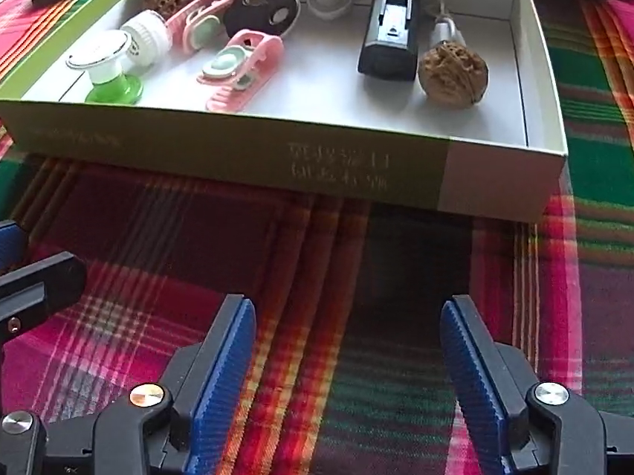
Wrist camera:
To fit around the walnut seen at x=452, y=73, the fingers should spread 3.0 cm.
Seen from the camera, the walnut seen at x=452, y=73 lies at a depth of 17.9 cm.
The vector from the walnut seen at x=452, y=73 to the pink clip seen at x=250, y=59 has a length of 8.7 cm.
